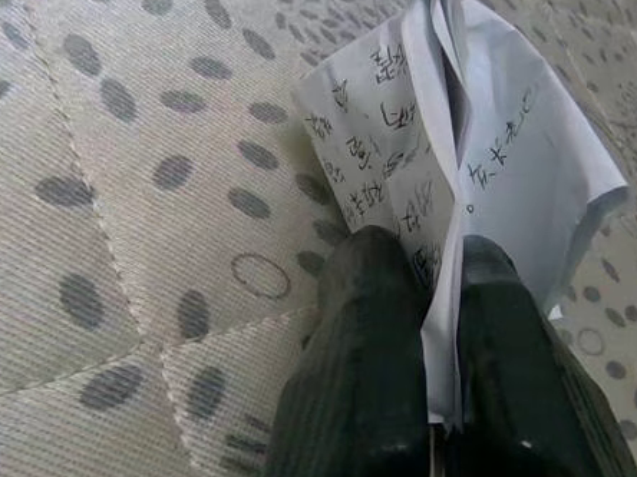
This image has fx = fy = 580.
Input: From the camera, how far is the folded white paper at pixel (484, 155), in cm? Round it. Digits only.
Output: 11
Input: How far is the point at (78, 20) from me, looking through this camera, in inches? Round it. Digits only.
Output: 5
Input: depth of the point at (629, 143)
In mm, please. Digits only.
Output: 236
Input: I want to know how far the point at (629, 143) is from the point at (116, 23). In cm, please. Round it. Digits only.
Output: 21
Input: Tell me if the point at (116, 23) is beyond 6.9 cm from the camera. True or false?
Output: True
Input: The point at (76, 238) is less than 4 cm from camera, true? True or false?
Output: False
